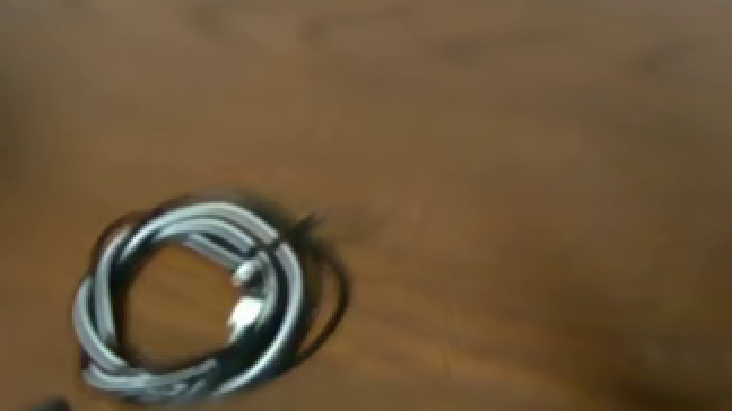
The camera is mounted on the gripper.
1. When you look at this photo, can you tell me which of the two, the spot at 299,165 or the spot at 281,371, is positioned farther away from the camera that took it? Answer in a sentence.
The more distant is the spot at 299,165.
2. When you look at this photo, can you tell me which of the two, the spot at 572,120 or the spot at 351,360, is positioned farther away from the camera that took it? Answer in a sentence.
The more distant is the spot at 572,120.
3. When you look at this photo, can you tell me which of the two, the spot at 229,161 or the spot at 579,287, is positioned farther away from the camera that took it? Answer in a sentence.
The more distant is the spot at 229,161.
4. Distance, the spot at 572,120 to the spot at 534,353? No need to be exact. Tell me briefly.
Just about 0.17 metres.
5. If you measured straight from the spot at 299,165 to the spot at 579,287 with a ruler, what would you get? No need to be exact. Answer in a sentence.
That's roughly 0.19 metres.
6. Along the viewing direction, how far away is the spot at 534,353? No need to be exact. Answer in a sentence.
It's about 0.38 metres away.
